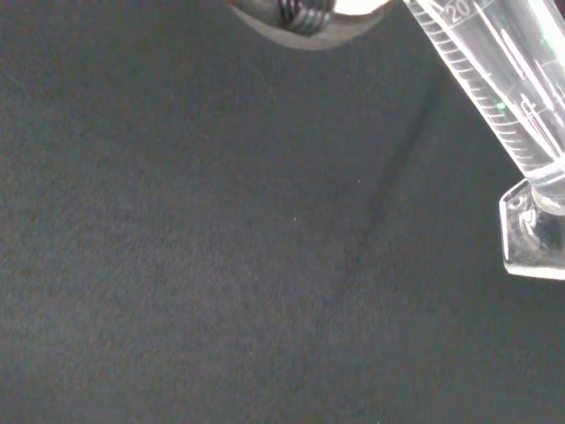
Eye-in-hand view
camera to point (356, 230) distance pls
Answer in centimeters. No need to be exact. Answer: about 29 centimeters
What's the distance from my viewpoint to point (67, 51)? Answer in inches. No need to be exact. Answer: about 10 inches
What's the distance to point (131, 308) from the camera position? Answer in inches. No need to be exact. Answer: about 11 inches
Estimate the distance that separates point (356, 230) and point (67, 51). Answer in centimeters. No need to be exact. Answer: about 17 centimeters
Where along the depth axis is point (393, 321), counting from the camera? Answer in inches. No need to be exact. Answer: about 12 inches
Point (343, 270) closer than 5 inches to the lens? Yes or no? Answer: no
